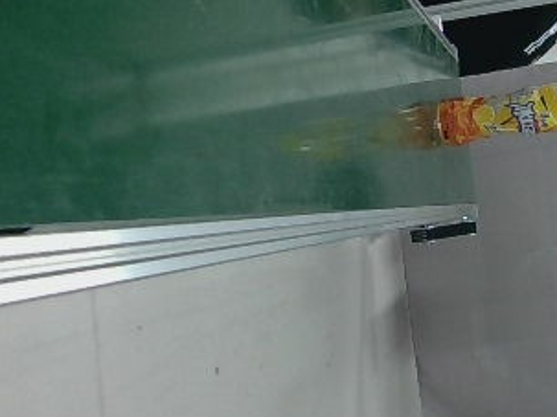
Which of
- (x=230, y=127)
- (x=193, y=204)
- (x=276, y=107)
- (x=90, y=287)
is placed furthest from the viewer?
(x=276, y=107)

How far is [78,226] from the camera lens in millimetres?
282

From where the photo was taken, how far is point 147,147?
1.085 feet

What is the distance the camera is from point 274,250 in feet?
1.495

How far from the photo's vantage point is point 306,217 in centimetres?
51.4

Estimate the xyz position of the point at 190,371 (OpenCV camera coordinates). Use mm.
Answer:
(-78, 146, 809)

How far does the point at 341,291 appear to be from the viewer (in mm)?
1288

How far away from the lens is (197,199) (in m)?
0.369

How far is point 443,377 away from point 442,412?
0.068 m

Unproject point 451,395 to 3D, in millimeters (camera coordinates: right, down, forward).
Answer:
(344, 372, 1707)

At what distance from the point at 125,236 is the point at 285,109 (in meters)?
0.210

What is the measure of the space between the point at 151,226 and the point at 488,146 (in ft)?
4.652

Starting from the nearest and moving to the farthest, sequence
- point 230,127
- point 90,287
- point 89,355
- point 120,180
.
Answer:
point 90,287
point 120,180
point 230,127
point 89,355

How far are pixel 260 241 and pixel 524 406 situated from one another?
4.476 feet

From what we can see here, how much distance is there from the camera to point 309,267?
3.791 ft

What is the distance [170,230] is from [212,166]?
54 mm

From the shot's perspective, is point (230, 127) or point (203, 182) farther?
point (230, 127)

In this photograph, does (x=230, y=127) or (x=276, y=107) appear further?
(x=276, y=107)

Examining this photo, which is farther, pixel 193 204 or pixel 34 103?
pixel 193 204

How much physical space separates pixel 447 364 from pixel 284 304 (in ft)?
2.499

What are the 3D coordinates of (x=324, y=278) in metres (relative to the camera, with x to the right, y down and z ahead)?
(0.065, 0.098, 1.213)

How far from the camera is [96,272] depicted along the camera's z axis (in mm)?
290

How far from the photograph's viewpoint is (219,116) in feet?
1.310
